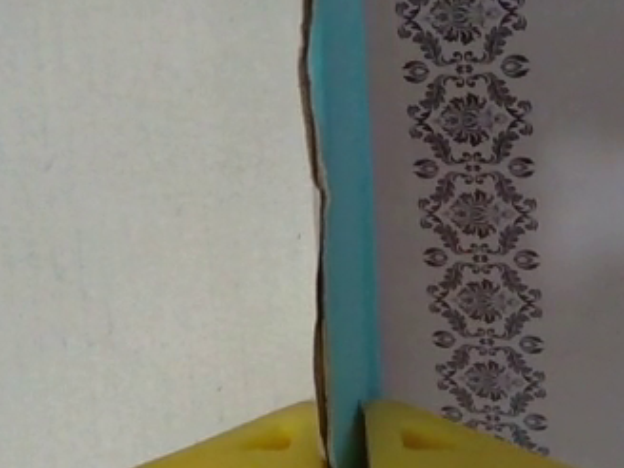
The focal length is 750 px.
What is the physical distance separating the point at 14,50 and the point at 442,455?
0.175m

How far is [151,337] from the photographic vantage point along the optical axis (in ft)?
0.889

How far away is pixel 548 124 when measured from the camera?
405 mm

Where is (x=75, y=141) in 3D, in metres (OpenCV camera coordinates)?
(-0.072, -0.029, 0.230)

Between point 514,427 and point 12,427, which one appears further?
point 514,427

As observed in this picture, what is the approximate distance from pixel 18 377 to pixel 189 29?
14.0 cm

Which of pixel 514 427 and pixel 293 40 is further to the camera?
pixel 514 427

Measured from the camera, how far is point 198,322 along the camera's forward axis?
29.9cm

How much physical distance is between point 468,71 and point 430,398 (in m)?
0.230

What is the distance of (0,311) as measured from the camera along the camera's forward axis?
0.208 metres

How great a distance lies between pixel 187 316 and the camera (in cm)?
29.2

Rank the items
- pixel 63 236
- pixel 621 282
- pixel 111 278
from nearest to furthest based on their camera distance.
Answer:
pixel 63 236, pixel 111 278, pixel 621 282

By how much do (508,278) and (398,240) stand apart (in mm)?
71

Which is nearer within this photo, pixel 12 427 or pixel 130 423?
pixel 12 427

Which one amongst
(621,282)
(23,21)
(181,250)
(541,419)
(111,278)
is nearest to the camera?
(23,21)

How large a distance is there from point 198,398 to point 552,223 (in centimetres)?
23.5

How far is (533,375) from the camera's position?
48.1cm

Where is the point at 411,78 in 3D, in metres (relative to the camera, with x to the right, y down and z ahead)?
(0.057, -0.089, 0.420)

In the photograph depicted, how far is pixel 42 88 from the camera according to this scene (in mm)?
216

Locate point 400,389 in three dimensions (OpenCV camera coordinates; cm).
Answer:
(6.1, 10.5, 52.4)

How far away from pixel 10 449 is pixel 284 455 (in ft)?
0.532

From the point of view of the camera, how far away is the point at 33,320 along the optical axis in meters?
0.219

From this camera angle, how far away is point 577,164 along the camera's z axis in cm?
41.0
